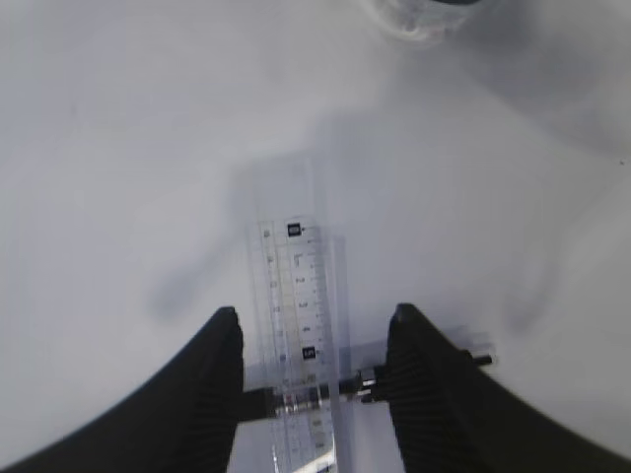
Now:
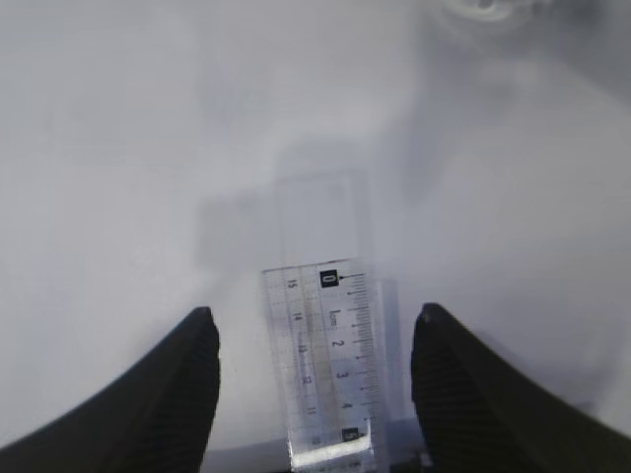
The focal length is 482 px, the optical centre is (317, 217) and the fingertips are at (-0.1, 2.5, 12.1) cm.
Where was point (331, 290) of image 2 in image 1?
[295, 239]
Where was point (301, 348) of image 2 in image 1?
[272, 284]
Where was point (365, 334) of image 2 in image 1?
[320, 273]
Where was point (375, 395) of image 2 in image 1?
[327, 320]
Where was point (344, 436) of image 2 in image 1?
[304, 353]
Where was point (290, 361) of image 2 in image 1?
[264, 294]
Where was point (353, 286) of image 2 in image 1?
[312, 236]
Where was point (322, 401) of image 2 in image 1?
[288, 325]
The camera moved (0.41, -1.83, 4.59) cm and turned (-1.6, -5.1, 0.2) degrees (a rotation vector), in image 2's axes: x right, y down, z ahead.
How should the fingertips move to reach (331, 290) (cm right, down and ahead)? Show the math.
Match in image 1: (295, 239)
Lens distortion: small
Without the rotation = (295, 239) rotated by (1.6, 5.1, -0.2) degrees = (338, 226)
Shift in y = 226 − 290 = -64 px
Pixels from centre = 226 − 217 = 9 px
Depth = (focal length × move down − pixels from centre × move ahead) / shift = (482 × (-1.83) − 9 × 4.59) / (-64) = (-882.06 − 41.31) / (-64) = -923.37 / (-64) = 14.4 cm
Right of the camera = (x − centre x) × depth / focal length = (331 − 317) × 14.4 / 482 = 0.4 cm
Down from the camera = (y − centre y) × depth / focal length = (290 − 217) × 14.4 / 482 = 2.2 cm
From the fingertips = (right, down, depth) − fingertips = (0.4, 2.2, 14.4) − (-0.1, 2.5, 12.1) = (0.5, -0.3, 2.3) cm
Between the fingers? no
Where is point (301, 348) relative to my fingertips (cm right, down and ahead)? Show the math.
Match in image 1: (272, 284)
Lens distortion: small
Without the rotation = (272, 284) rotated by (1.6, 5.1, -0.2) degrees = (315, 270)
Shift in y = 270 − 348 = -78 px
Pixels from centre = 270 − 217 = 53 px
Depth = (focal length × move down − pixels from centre × move ahead) / shift = (482 × (-1.83) − 53 × 4.59) / (-78) = (-882.06 − 243.27) / (-78) = -1125.33 / (-78) = 14.4 cm
Right of the camera = (x − centre x) × depth / focal length = (301 − 317) × 14.4 / 482 = -0.5 cm
Down from the camera = (y − centre y) × depth / focal length = (348 − 217) × 14.4 / 482 = 3.9 cm
From the fingertips = (right, down, depth) − fingertips = (-0.5, 3.9, 14.4) − (-0.1, 2.5, 12.1) = (-0.4, 1.4, 2.3) cm
Between the fingers? no
